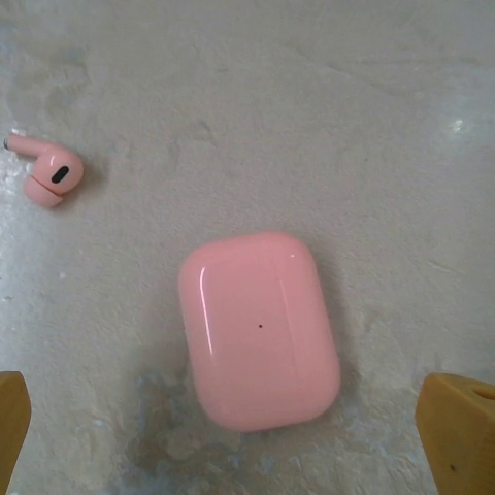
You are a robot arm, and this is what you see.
If a curtain were drawn across the photo starting from the left edge, would the tiny pink earbud at [46, 177] be hidden before the centre is?
Yes
Which side edge of the image is the tiny pink earbud at [46, 177] not close to, left or right?
Right
